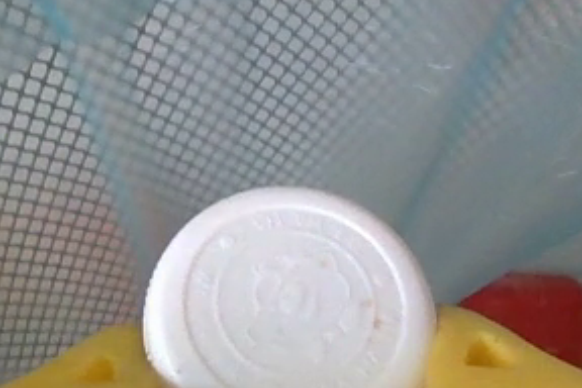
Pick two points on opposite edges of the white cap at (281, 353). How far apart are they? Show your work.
Physical size ≈ 2.8 cm
Endpoints: (146, 353), (427, 353)
Size in the image = 427 − 146 = 281 px
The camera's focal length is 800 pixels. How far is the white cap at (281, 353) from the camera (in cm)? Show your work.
Depth = focal length × physical size ÷ size in the image = 800 × 2.8 ÷ 281 = 8.0 cm
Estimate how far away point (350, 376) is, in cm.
7.7
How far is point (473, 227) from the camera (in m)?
0.17
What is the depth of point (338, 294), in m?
0.08
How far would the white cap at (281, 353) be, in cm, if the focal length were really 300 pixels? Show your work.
Depth = focal length × physical size ÷ size in the image = 300 × 2.8 ÷ 281 = 3.0 cm
